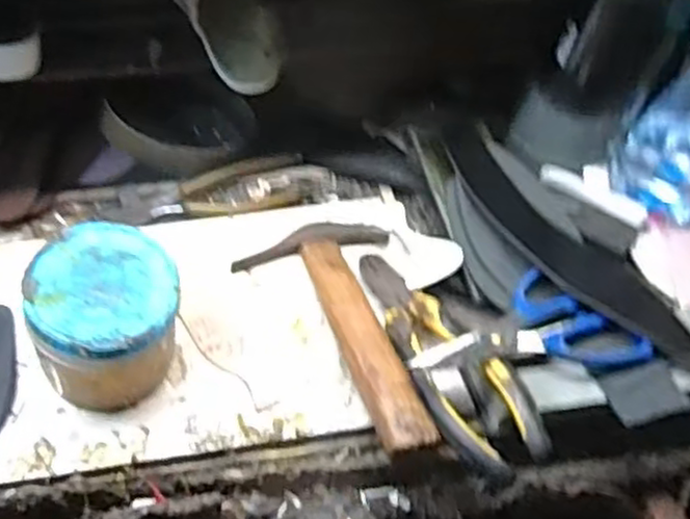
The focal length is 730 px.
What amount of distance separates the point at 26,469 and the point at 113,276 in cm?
14.3

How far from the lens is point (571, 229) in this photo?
25.60 inches

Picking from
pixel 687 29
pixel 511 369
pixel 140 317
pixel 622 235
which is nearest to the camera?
pixel 140 317

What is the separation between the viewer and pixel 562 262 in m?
0.663

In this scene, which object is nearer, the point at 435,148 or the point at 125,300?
the point at 125,300

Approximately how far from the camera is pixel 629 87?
0.653 m

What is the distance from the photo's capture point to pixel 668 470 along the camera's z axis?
24.59 inches

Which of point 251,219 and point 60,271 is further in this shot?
point 251,219

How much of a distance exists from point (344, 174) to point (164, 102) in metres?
0.186

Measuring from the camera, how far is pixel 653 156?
70.2 centimetres

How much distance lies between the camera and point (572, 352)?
0.561 metres

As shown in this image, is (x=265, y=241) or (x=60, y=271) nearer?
(x=60, y=271)

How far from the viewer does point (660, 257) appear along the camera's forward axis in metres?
0.680

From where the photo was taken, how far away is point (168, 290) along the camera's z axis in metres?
0.478

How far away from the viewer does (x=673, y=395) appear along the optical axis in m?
0.572

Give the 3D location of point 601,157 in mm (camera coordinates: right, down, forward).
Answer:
(210, -93, 698)

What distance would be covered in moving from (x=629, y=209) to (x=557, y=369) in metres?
0.183

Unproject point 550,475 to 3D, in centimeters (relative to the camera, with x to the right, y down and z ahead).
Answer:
(13.5, 15.0, 59.6)

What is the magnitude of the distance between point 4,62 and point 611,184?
0.528 meters

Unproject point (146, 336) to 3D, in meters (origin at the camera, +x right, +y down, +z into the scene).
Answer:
(-0.127, 0.049, 0.452)

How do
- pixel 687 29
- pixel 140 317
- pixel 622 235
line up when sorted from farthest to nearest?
pixel 622 235 > pixel 687 29 > pixel 140 317

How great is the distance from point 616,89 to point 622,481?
11.86 inches

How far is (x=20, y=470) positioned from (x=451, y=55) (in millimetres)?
582
